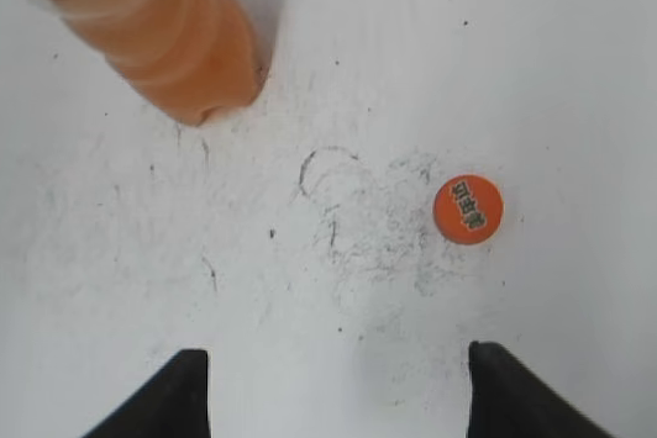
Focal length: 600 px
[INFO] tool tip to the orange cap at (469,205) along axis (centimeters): 13.9
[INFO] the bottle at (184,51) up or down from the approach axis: up
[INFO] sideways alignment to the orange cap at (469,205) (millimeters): 57 right
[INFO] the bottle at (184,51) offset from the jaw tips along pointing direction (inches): 4.9
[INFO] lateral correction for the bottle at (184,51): left
